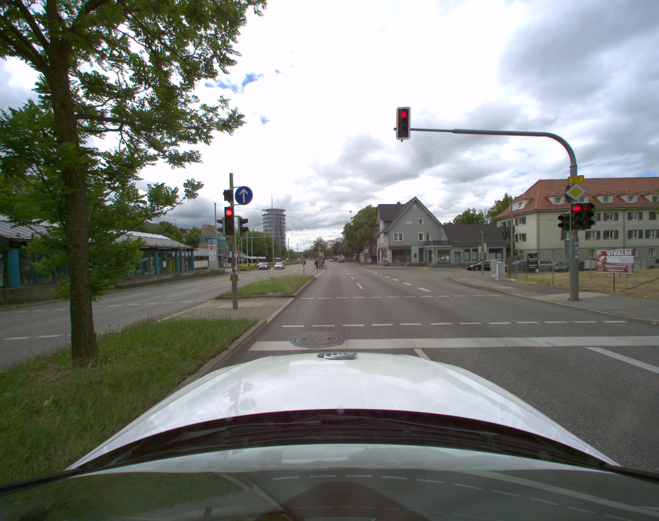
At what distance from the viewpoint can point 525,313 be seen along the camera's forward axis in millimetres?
6763

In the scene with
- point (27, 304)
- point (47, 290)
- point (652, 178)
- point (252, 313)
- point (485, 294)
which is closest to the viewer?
point (252, 313)

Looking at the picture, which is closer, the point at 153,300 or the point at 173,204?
the point at 173,204

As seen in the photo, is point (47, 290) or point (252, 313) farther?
point (47, 290)

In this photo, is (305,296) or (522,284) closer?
(305,296)

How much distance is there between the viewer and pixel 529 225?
135ft

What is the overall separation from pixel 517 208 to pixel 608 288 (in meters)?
42.5

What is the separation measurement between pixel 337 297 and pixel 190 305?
17.8 ft

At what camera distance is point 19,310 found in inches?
403

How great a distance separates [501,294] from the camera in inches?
405

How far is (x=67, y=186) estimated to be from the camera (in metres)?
2.79

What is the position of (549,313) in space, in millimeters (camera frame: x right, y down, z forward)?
(5914, 1471, 6760)

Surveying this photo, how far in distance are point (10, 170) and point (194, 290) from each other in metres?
12.8

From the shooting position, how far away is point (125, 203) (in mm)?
3780

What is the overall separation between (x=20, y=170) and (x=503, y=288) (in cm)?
1438

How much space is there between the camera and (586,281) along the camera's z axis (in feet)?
39.0

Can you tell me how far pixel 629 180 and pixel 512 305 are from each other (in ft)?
198

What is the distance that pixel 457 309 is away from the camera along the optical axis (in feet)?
24.2

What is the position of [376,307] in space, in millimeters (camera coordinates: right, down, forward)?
(1348, 1516, 7776)

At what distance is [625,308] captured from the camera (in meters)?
6.92

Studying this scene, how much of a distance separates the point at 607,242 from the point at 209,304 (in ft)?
188

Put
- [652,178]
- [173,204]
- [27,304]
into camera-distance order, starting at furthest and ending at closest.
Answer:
1. [652,178]
2. [27,304]
3. [173,204]

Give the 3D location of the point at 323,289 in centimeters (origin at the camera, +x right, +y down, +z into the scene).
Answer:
(-56, 155, 1292)
